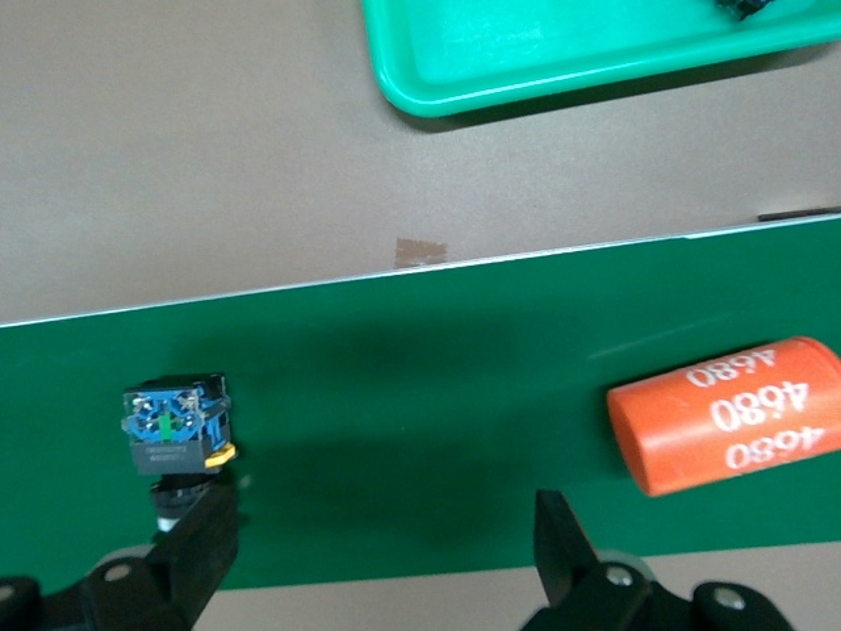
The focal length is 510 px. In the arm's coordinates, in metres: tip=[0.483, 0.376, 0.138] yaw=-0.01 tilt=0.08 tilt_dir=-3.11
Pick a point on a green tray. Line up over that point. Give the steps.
Green tray: pixel (444, 55)
Going straight down, the gripper lands at: (412, 426)
Offset right in the picture ≈ 0.014 m
Offset up in the picture ≈ 0.188 m
Picture right, in the arm's axes = (cos(yaw), sin(yaw)) = (cos(-0.01), sin(-0.01)) = (1.000, -0.010)
Picture up, in the arm's axes = (-sin(yaw), cos(yaw)) = (0.010, 1.000)
Move = offset right * picture right + offset up * picture up = 0.014 * (1.000, -0.010) + 0.188 * (0.010, 1.000) = (0.016, 0.188) m
Goal = tip + move = (0.483, 0.376) + (0.016, 0.188) = (0.499, 0.564) m
Length of the move = sqrt(0.016^2 + 0.188^2) = 0.189 m
Already lined up (within 0.02 m)? 0.189 >= 0.02, so no
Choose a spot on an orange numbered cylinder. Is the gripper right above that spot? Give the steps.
Orange numbered cylinder: pixel (757, 408)
Going straight down, the gripper lands at: (412, 426)
Offset right in the picture ≈ 0.138 m
Offset up in the picture ≈ 0.019 m
Picture right, in the arm's axes = (cos(yaw), sin(yaw)) = (cos(-0.01), sin(-0.01)) = (1.000, -0.010)
Picture up, in the arm's axes = (-sin(yaw), cos(yaw)) = (0.010, 1.000)
Move = offset right * picture right + offset up * picture up = 0.138 * (1.000, -0.010) + 0.019 * (0.010, 1.000) = (0.138, 0.018) m
Goal = tip + move = (0.483, 0.376) + (0.138, 0.018) = (0.621, 0.394) m
Length of the move = sqrt(0.138^2 + 0.018^2) = 0.139 m
Lined up (within 0.02 m)? 0.139 >= 0.02, so no
